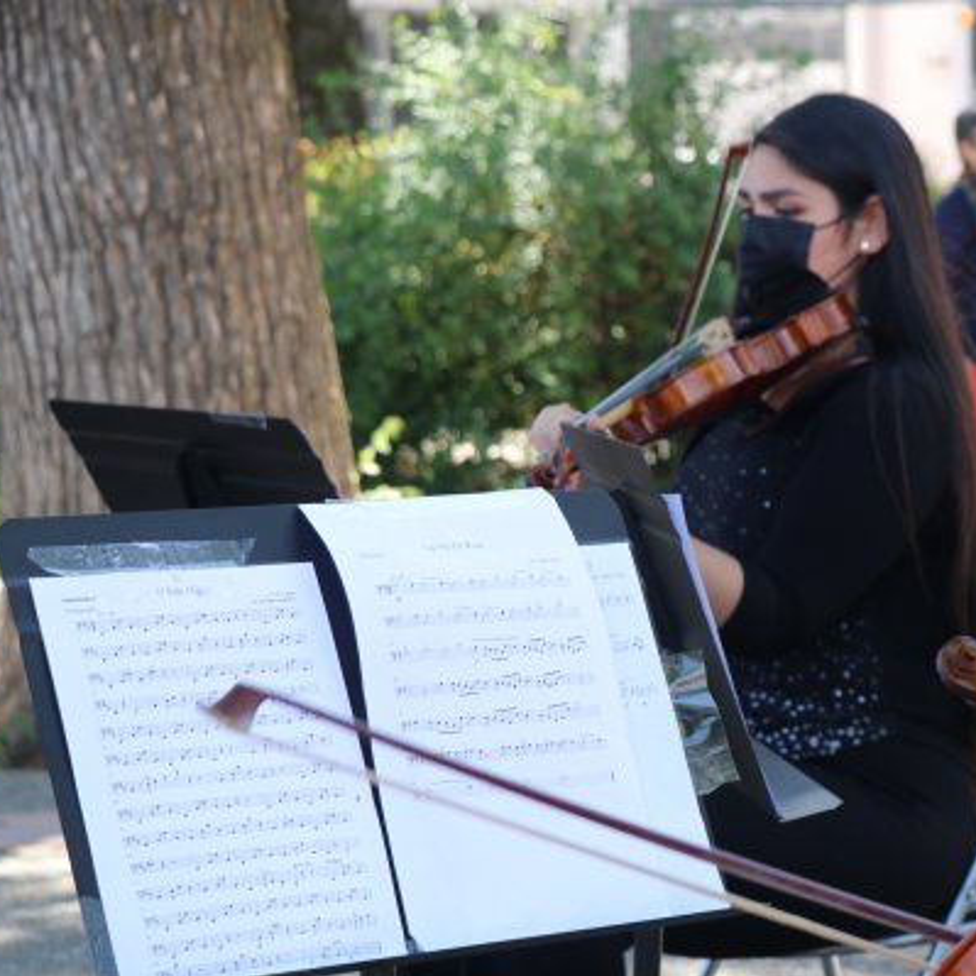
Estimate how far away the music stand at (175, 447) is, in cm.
270.7
